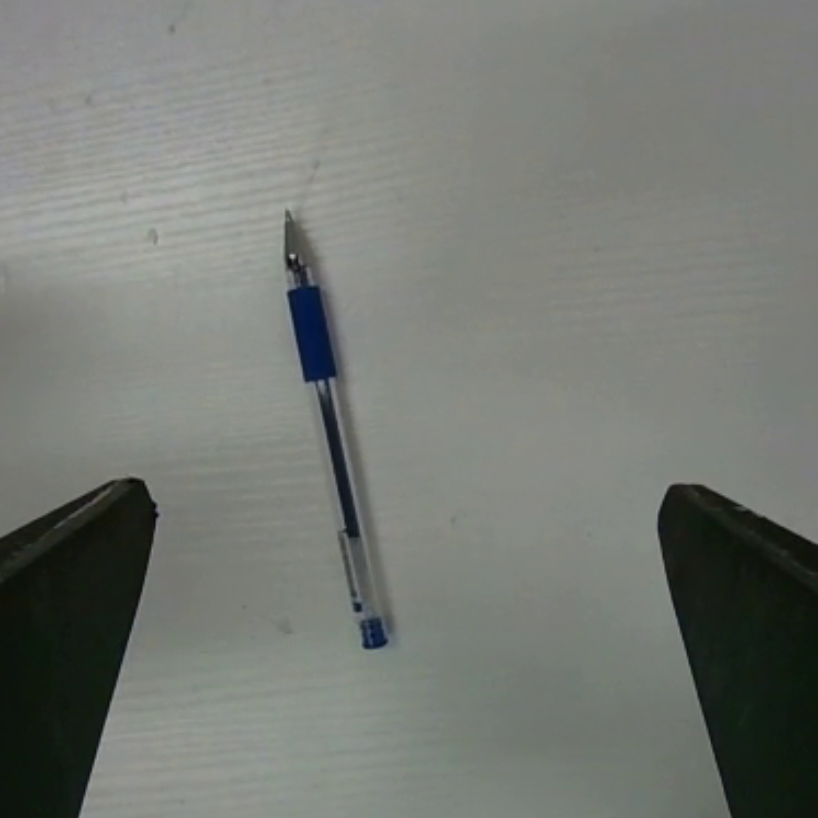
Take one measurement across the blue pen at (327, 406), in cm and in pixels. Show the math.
True span ≈ 13.6 cm
Opposite edges: (287, 214), (378, 647)
Apparent span = √((378 - 287)² + (647 - 214)²) = 442 px
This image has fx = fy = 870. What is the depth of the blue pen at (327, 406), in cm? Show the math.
Distance = focal length × true span / apparent span = 870 × 13.6 / 442 = 26.8 cm
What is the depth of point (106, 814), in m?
0.276
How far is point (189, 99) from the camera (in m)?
0.275
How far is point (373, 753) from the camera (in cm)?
26.7
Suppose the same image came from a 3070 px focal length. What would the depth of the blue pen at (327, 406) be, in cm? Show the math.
Distance = focal length × true span / apparent span = 3070 × 13.6 / 442 = 94.5 cm
